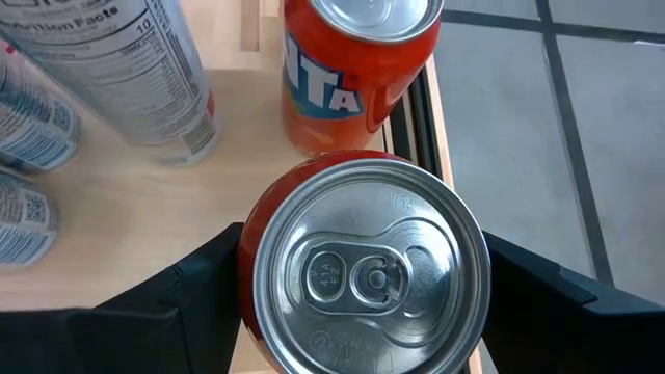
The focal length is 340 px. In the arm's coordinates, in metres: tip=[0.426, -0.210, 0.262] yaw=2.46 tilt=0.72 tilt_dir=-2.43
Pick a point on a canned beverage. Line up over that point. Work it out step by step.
Canned beverage: at (364, 281)
Spot straight below the gripper: (362, 240)
Error right in the picture ≈ -0.006 m
Error up in the picture ≈ -0.014 m
Picture right, in the arm's axes = (cos(yaw), sin(yaw)) = (cos(2.46), sin(2.46)) = (-0.777, 0.630)
Picture up, in the arm's axes = (-sin(yaw), cos(yaw)) = (-0.630, -0.777)
Move = error right × picture right + error up × picture up = -0.006 × (-0.777, 0.630) + (-0.014) × (-0.630, -0.777) = (0.013, 0.007) m
New position = tip + move = (0.426, -0.210) + (0.013, 0.007) = (0.439, -0.203) m
Length of the move = √(0.013² + 0.007²) = 0.015 m
Lined up to begin with (within 0.02 m)? 0.015 < 0.02, so yes
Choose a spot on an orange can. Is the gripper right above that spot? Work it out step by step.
Orange can: at (352, 73)
Spot straight below the gripper: (362, 240)
Error right in the picture ≈ -0.002 m
Error up in the picture ≈ 0.064 m
Picture right, in the arm's axes = (cos(yaw), sin(yaw)) = (cos(2.46), sin(2.46)) = (-0.777, 0.630)
Picture up, in the arm's axes = (-sin(yaw), cos(yaw)) = (-0.630, -0.777)
Move = error right × picture right + error up × picture up = -0.002 × (-0.777, 0.630) + 0.064 × (-0.630, -0.777) = (-0.039, -0.051) m
New position = tip + move = (0.426, -0.210) + (-0.039, -0.051) = (0.387, -0.261) m
Length of the move = √((-0.039)² + (-0.051)²) = 0.064 m
Lined up (within 0.02 m)? 0.064 ≥ 0.02, so no
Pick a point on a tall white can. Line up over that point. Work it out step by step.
Tall white can: at (135, 73)
Spot straight below the gripper: (362, 240)
Error right in the picture ≈ -0.081 m
Error up in the picture ≈ 0.059 m
Picture right, in the arm's axes = (cos(yaw), sin(yaw)) = (cos(2.46), sin(2.46)) = (-0.777, 0.630)
Picture up, in the arm's axes = (-sin(yaw), cos(yaw)) = (-0.630, -0.777)
Move = error right × picture right + error up × picture up = -0.081 × (-0.777, 0.630) + 0.059 × (-0.630, -0.777) = (0.026, -0.097) m
New position = tip + move = (0.426, -0.210) + (0.026, -0.097) = (0.452, -0.307) m
Length of the move = √(0.026² + (-0.097)²) = 0.100 m
Lined up to begin with (within 0.02 m)? 0.100 ≥ 0.02, so no
